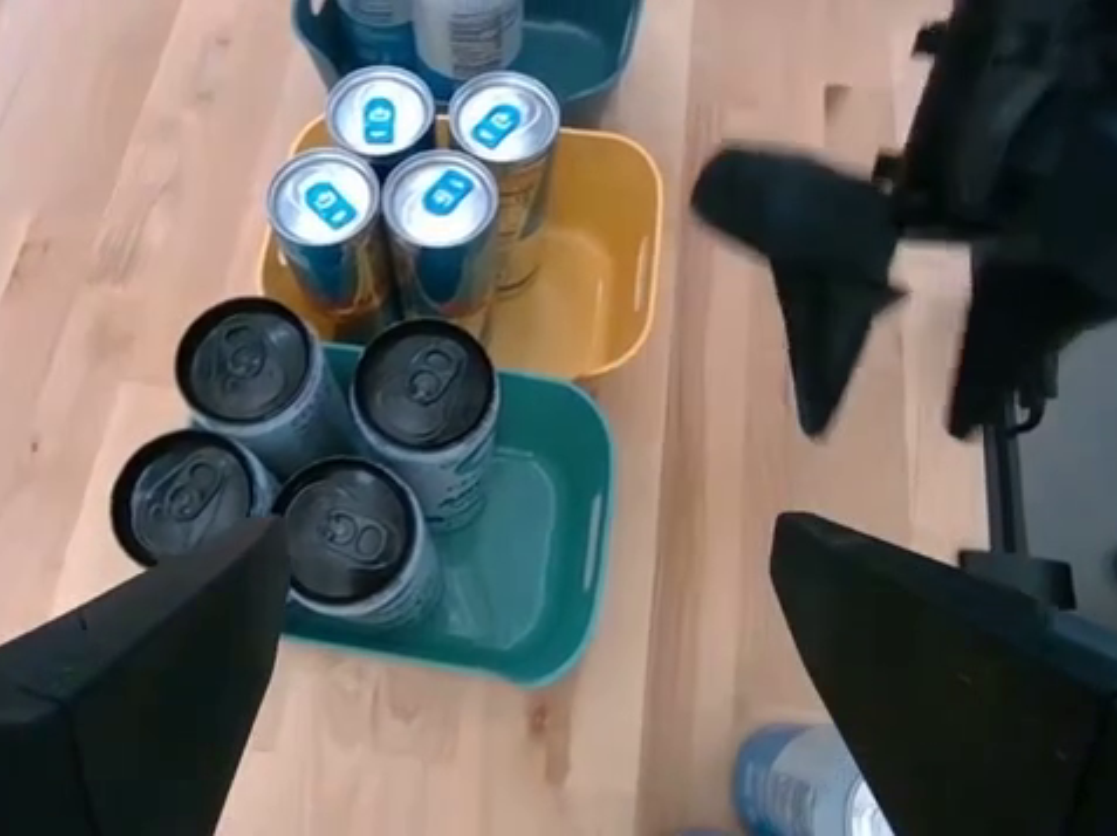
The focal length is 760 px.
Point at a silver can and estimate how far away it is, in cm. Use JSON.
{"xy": [502, 108], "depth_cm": 35.4}
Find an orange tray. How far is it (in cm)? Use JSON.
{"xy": [570, 329], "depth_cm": 46.2}
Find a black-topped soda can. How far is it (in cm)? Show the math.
Position in the image: (258, 387)
Endpoints: (194, 416), (323, 360)
Size in the image = √((323 - 194)² + (416 - 360)²) = 141 px
True size ≈ 5.2 cm
Depth = focal length · true size / size in the image = 760 · 5.2 / 141 = 28.0 cm
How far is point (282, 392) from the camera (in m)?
0.29
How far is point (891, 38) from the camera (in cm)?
53.5
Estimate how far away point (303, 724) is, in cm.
39.6
